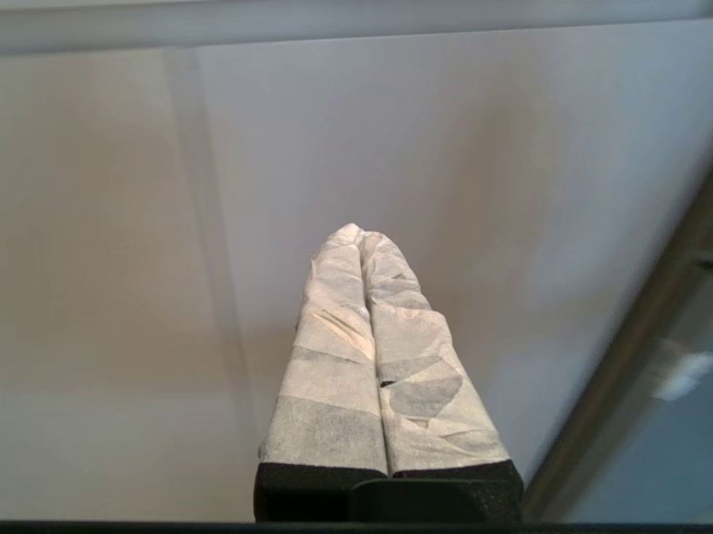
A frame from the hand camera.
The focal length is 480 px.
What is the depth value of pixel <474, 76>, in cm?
Relative to the camera, pixel <474, 76> sits at a depth of 31.9 cm.

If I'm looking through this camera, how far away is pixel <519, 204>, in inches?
Relative to the camera, pixel <519, 204> sits at a depth of 15.5 in.

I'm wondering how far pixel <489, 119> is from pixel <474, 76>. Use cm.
Between pixel <474, 76> and pixel <489, 119>, the distance is 3.3 cm.

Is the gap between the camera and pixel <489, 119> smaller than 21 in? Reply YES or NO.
YES

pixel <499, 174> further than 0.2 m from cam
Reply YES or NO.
YES

